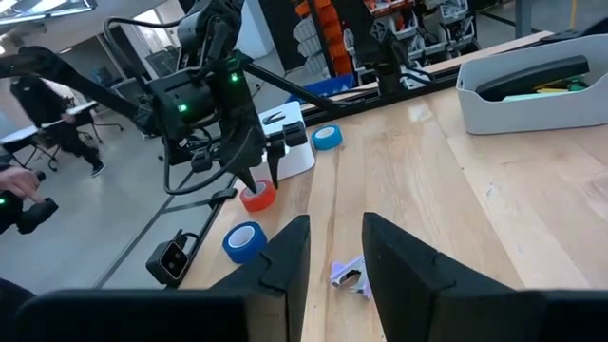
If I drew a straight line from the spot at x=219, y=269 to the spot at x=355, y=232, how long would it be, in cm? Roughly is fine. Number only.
20
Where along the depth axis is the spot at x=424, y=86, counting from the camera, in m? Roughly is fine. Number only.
0.68
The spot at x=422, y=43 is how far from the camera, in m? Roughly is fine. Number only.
2.12
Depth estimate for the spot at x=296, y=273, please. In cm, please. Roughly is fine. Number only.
7
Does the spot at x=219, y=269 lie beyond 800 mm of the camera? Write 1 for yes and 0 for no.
0
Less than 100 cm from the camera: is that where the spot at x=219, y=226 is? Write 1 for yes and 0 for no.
1
